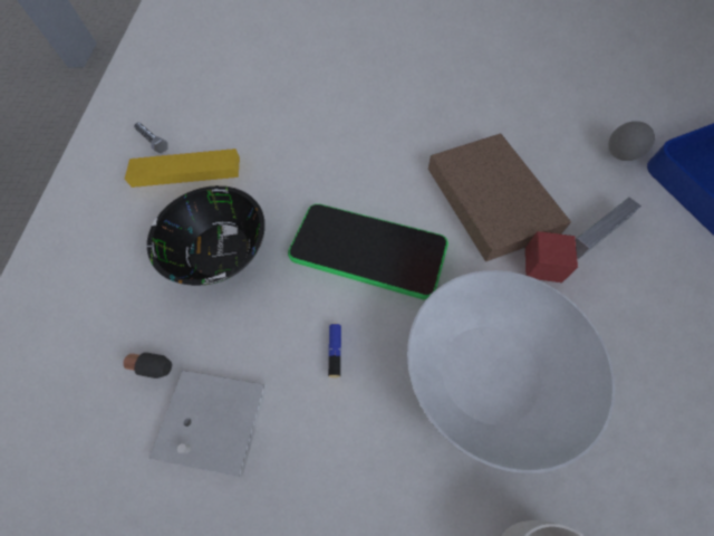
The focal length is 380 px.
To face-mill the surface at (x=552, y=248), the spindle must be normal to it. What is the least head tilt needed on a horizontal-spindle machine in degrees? 90
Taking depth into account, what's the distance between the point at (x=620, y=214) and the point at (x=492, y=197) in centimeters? 11.7
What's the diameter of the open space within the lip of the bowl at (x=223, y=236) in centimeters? 9.8
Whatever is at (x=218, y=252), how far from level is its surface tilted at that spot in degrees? 0
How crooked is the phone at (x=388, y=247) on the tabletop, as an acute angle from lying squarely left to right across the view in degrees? 19
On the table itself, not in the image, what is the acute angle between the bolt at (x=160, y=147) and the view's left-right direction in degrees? 43
